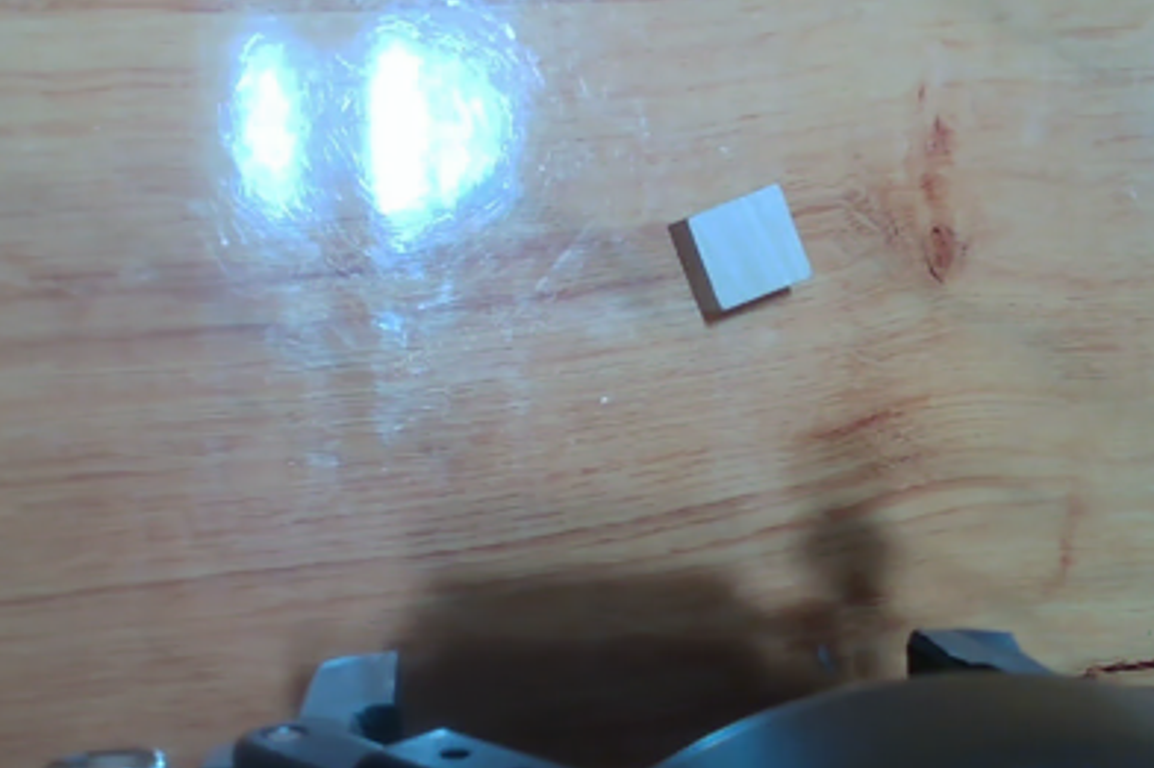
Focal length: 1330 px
- Could you tell me the width of the small block? A rough figure will do. Say it as you would aloud.
- Twenty-nine millimetres.
